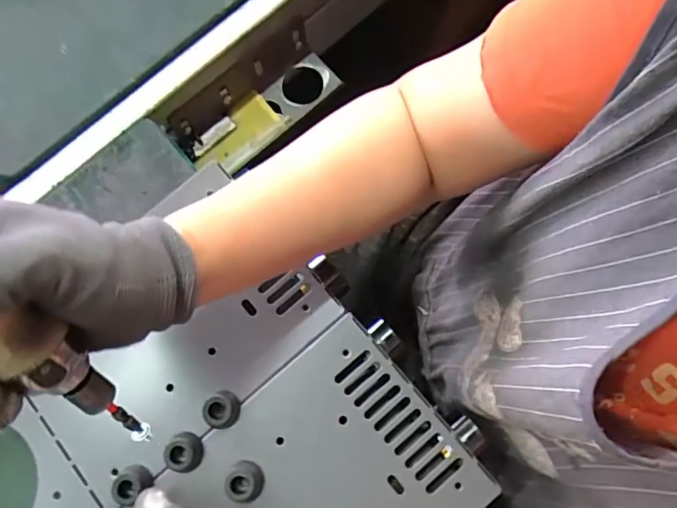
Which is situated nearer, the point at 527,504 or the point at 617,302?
the point at 617,302

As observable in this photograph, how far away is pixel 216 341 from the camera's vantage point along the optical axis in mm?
353

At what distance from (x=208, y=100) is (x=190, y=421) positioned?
273 mm

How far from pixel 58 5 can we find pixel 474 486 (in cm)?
48.2

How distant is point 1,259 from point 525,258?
263 mm

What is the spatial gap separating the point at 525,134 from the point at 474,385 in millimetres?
160

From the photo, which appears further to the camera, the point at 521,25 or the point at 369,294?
the point at 369,294

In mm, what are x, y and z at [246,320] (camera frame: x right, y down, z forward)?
(-64, 46, 354)

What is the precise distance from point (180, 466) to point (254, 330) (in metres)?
0.098

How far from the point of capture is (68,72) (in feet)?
1.355

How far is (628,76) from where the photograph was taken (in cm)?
20.0

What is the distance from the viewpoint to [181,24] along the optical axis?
41.3 centimetres

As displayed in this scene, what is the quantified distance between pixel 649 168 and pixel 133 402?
0.330 meters

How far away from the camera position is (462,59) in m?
0.306

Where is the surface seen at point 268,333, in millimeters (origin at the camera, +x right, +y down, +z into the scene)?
(-48, 55, 353)

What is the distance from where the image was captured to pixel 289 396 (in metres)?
0.343

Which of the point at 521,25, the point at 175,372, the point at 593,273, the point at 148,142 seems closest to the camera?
the point at 593,273

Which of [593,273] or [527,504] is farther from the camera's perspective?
[527,504]

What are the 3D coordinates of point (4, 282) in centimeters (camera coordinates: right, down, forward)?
(-11.2, 0.9, 17.2)

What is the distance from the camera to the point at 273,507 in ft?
1.082

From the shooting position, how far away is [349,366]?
345 millimetres

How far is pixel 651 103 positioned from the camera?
19.2cm

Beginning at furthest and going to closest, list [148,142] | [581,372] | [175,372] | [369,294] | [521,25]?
[369,294] → [148,142] → [175,372] → [521,25] → [581,372]
